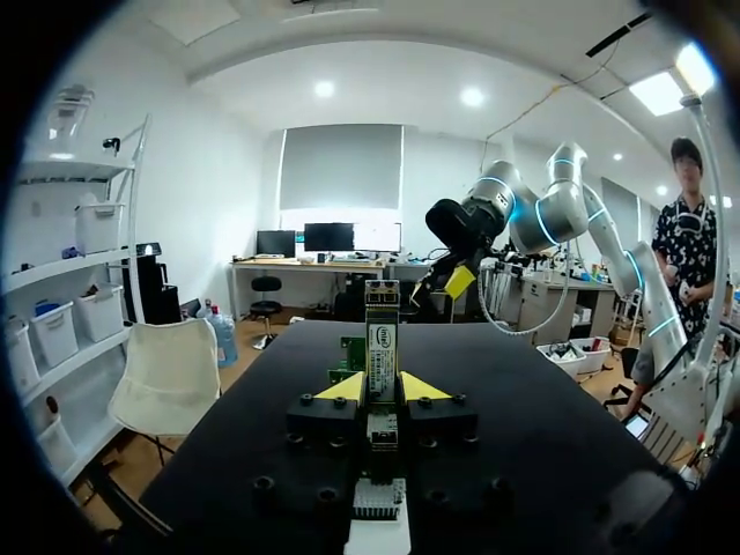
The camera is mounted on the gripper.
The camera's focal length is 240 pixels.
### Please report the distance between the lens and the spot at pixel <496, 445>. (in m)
It's about 0.253 meters away.

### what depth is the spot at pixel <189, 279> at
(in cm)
The camera is 179.7 centimeters from the spot at pixel <189, 279>.

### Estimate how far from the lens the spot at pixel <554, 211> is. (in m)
Close to 0.356 meters.

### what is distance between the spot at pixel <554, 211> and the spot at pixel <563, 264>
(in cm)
They're about 278.7 centimeters apart.

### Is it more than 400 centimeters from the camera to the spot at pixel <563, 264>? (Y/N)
N

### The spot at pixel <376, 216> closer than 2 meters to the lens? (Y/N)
N

